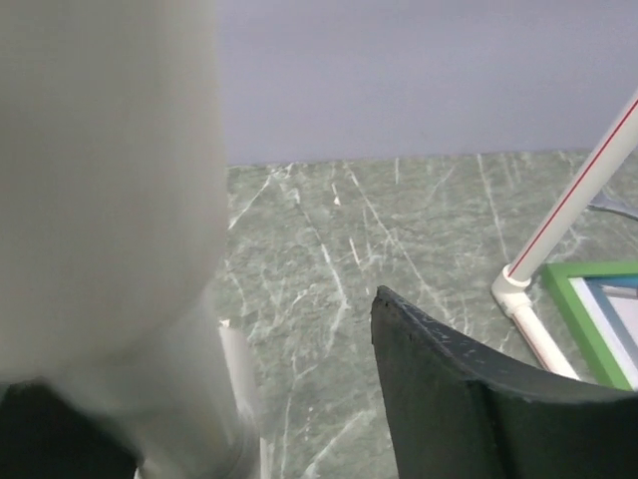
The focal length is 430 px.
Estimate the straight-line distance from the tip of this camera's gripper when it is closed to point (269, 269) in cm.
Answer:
40.4

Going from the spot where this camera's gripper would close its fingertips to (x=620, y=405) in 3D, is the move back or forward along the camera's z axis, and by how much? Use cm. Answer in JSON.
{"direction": "back", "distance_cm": 10.4}

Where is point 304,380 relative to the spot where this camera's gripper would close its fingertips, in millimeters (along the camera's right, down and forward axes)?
(1, 134, 317)

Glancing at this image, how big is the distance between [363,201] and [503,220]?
0.701 feet

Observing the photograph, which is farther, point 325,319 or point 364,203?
point 364,203

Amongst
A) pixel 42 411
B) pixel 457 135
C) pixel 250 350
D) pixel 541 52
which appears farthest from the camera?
pixel 457 135

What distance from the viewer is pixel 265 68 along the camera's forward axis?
0.56 metres

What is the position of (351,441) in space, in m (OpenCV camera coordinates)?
(0.032, 0.203, 0.433)

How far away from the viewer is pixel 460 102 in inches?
26.57

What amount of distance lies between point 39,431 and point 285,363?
420mm

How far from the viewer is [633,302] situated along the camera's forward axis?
585 mm

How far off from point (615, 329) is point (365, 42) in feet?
1.57

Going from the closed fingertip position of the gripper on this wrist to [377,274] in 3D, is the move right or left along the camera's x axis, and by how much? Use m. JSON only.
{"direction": "right", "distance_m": 0.092}

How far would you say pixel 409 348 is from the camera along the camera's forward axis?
10.6 cm

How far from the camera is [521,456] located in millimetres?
60

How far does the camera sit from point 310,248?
1.904 feet

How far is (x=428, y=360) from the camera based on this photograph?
0.09m

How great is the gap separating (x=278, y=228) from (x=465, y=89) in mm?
348

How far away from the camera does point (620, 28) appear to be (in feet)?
2.07

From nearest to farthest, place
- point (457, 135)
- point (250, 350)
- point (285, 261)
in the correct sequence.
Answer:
point (250, 350) → point (285, 261) → point (457, 135)

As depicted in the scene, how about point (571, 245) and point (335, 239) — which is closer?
point (335, 239)

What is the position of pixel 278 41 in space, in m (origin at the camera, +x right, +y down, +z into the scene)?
(-0.051, -0.247, 0.534)

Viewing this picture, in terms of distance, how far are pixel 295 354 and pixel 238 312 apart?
0.08 meters

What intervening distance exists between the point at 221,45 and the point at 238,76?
47mm

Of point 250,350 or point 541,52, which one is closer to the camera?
point 250,350

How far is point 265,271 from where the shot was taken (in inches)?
21.53

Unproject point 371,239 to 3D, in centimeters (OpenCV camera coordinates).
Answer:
(7.2, -0.1, 60.7)
